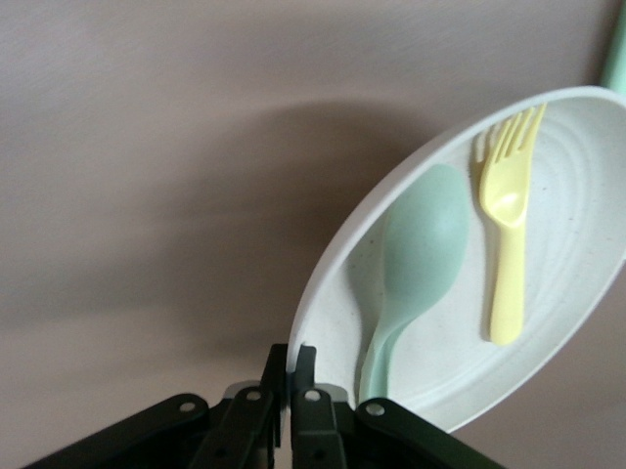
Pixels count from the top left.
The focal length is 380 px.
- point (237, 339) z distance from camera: 26.4 cm
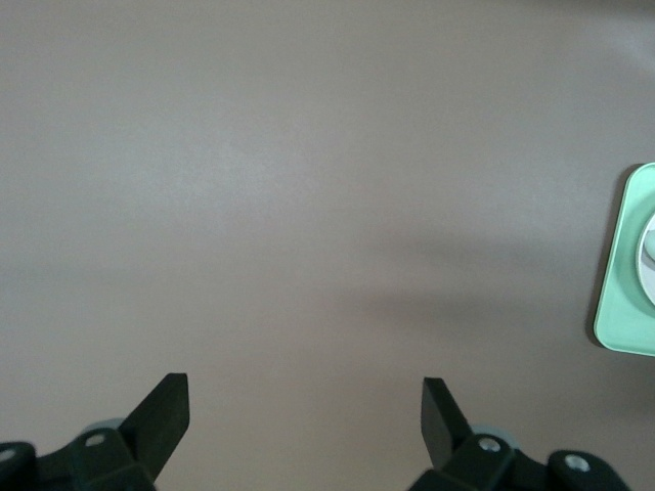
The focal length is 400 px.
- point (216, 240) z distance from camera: 56.6 cm
